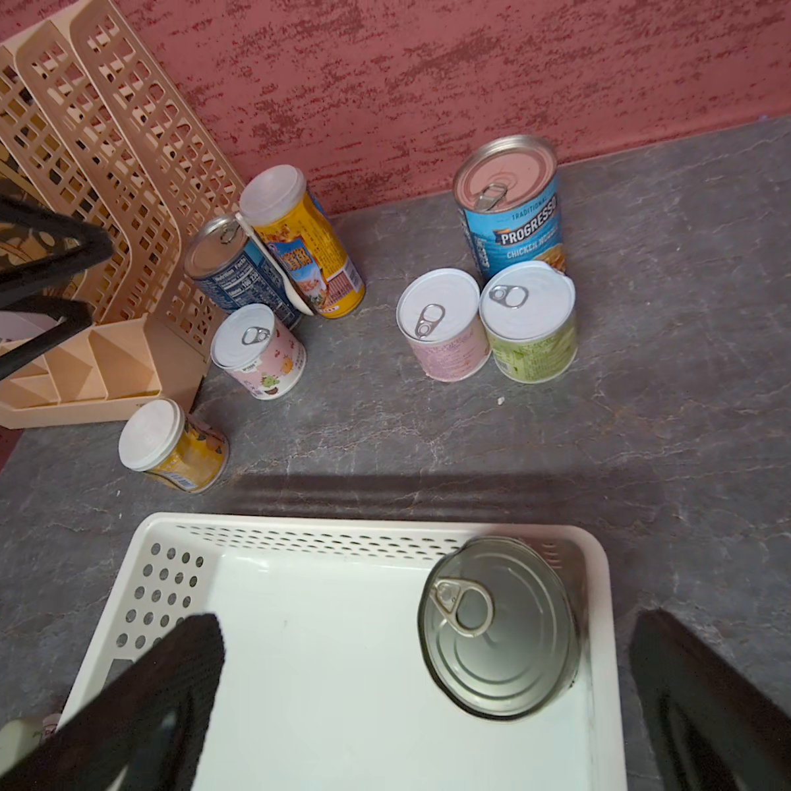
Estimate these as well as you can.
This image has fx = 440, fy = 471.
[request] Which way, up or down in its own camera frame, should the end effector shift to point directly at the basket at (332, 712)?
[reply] down
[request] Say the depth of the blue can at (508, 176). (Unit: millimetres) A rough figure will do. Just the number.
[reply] 363
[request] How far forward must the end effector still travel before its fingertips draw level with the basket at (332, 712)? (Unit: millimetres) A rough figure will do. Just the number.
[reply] 122
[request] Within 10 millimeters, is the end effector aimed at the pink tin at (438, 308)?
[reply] No
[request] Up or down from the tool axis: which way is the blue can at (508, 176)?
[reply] up
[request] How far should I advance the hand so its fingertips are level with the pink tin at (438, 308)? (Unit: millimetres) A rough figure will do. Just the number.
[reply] 309
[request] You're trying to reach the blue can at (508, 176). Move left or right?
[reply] right
